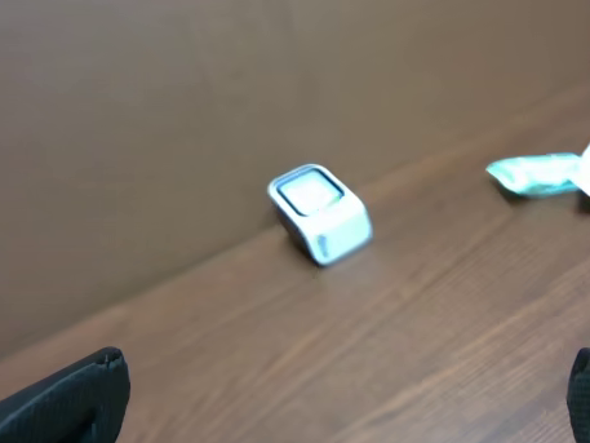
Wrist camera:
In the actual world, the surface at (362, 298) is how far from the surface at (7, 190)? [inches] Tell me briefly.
Around 17.3 in.

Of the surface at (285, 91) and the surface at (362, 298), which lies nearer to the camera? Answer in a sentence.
The surface at (362, 298) is the nearer one.

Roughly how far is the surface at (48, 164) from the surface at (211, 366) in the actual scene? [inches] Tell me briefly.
Somewhere around 12.5 in.

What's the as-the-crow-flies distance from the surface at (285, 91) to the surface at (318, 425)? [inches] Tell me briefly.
Just about 17.7 in.

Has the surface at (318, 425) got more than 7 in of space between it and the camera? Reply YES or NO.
YES

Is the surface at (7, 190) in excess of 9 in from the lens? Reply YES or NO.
YES

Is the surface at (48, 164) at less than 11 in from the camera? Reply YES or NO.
NO

